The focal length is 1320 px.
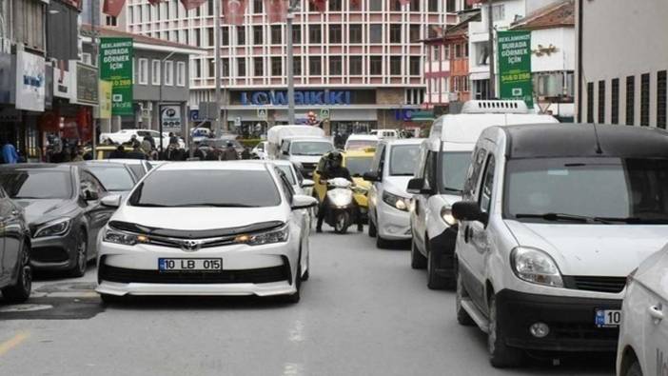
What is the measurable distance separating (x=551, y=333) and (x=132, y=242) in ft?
16.0

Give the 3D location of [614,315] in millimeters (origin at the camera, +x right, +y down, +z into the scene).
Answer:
(1823, 829, 8594)

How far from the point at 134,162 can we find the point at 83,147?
61.9 feet

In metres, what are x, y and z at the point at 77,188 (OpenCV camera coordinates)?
(-3.25, 0.01, 16.73)

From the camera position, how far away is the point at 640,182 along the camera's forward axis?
10.0 metres

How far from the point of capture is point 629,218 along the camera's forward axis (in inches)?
381

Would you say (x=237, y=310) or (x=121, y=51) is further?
(x=121, y=51)

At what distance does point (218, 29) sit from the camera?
54.7 meters

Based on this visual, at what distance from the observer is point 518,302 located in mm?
8773

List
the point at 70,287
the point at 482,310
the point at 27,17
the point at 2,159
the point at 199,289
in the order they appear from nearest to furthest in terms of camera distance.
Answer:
the point at 482,310, the point at 199,289, the point at 70,287, the point at 2,159, the point at 27,17

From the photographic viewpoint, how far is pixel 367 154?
29656 mm

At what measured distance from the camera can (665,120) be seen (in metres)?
28.1

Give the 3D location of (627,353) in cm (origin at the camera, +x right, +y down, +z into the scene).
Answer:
(135, 76, 608)

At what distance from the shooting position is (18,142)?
123 feet

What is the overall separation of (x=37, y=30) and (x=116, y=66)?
244 cm

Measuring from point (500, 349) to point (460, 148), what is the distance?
7.51 meters

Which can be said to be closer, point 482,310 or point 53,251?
point 482,310

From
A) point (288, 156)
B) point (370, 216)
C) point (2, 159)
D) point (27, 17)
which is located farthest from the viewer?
point (288, 156)

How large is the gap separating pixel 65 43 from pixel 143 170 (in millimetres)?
16980

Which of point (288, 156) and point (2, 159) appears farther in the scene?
point (288, 156)

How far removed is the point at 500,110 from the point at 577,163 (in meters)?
9.63

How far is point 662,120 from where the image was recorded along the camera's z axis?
28500mm

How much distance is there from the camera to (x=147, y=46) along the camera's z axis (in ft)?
256
